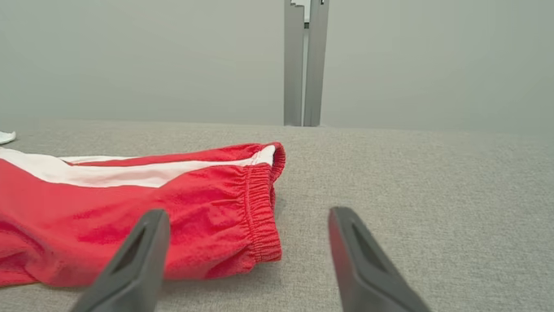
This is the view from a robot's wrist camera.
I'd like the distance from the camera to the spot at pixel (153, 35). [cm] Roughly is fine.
~78 centimetres
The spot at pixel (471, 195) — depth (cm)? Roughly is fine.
~37 centimetres
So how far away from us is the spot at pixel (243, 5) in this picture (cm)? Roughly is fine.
~74 centimetres
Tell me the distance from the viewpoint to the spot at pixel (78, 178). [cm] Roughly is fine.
~35 centimetres
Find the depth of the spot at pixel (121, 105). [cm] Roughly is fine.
~85 centimetres
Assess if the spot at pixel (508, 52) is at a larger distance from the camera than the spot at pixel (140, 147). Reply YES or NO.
YES
